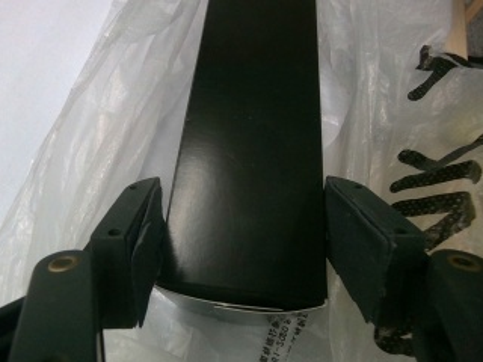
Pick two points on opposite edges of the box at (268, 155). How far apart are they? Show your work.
Actual span: about 4.2 cm
Endpoints: (178, 155), (320, 155)
Apparent span = 320 - 178 = 142 px
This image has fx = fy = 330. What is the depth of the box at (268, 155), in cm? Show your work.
Depth = focal length * actual span / apparent span = 330 * 4.2 / 142 = 9.8 cm
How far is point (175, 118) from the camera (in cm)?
19.2
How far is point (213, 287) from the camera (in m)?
0.082
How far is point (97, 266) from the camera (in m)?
0.070
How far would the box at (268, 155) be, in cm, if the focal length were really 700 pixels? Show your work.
Depth = focal length * actual span / apparent span = 700 * 4.2 / 142 = 20.7 cm
